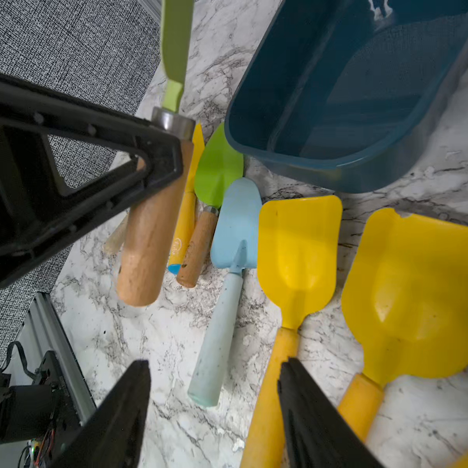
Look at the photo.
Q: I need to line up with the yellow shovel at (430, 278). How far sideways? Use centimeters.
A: 12.7 cm right, approximately.
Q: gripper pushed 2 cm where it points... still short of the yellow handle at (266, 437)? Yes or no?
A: Yes.
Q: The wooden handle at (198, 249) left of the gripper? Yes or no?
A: Yes.
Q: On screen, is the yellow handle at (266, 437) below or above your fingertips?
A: In the camera image, the yellow handle at (266, 437) is below the fingertips.
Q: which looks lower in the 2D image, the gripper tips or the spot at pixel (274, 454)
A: In the 2D image, the spot at pixel (274, 454) appears lower than the gripper tips.
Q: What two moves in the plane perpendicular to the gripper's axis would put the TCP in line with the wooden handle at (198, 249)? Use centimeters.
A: The alignment correction needed for the wooden handle at (198, 249) in gripper coordinates is 1.8 cm left and 5.8 cm down.
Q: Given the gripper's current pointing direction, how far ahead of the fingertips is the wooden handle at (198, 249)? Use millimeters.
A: About 180 mm, forward only.
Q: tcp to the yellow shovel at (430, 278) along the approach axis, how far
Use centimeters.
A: Still 6.4 cm.
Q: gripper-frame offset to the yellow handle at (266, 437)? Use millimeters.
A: You'd move 35 mm right, 107 mm down and 35 mm forward.
